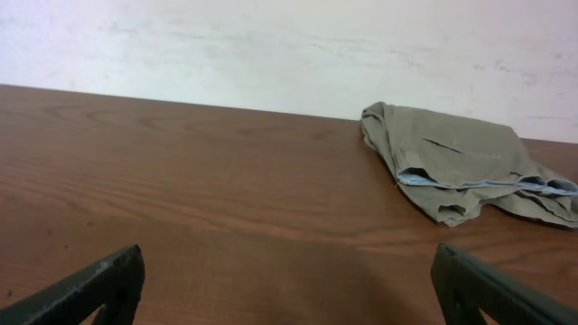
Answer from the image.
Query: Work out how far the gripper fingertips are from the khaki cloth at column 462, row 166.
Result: about 425 millimetres
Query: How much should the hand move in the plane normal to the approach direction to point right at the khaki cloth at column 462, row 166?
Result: right by 258 millimetres / down by 114 millimetres
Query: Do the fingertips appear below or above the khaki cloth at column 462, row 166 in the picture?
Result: below
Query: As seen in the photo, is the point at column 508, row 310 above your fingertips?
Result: no
